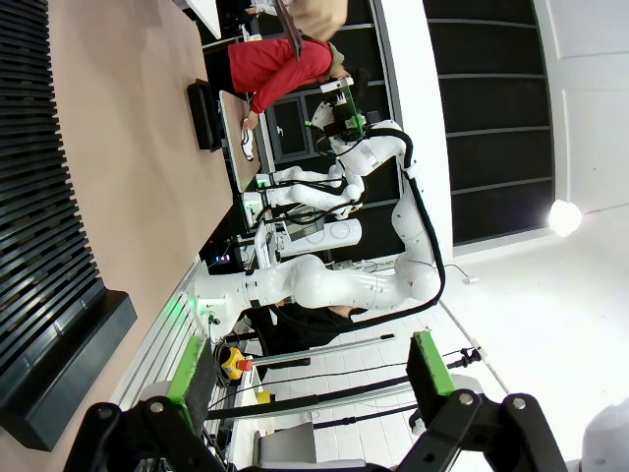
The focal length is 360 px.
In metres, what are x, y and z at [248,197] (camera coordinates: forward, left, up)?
(2.083, 0.392, 0.263)

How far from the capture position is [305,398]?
73.1 centimetres

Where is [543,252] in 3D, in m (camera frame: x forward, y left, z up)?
(4.799, -3.615, -0.170)

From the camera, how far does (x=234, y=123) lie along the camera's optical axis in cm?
208.2

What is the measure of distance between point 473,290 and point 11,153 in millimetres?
4911

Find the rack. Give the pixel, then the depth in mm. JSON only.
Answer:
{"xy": [39, 227], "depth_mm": 216}

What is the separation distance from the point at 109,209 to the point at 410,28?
480.5 cm

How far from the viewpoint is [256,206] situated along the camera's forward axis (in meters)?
2.156

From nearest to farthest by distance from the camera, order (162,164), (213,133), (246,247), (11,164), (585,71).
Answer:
(11,164), (162,164), (213,133), (246,247), (585,71)

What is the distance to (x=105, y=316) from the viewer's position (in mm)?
260

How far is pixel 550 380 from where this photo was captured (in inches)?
107.54

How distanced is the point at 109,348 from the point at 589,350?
4.171 m

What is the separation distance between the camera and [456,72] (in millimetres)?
4411

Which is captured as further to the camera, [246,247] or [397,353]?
[397,353]

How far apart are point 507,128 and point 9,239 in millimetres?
5841

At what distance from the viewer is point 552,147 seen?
4906 millimetres

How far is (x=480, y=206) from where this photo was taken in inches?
203.39

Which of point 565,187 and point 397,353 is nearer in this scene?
point 397,353
